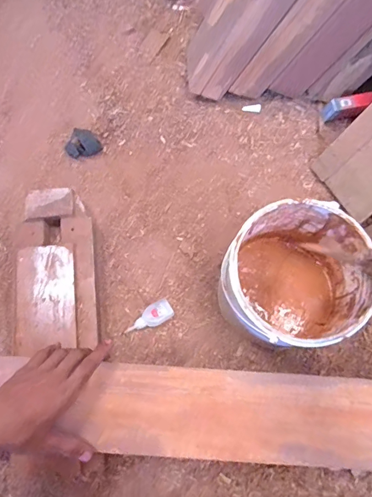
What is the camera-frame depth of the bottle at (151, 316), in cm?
62.2
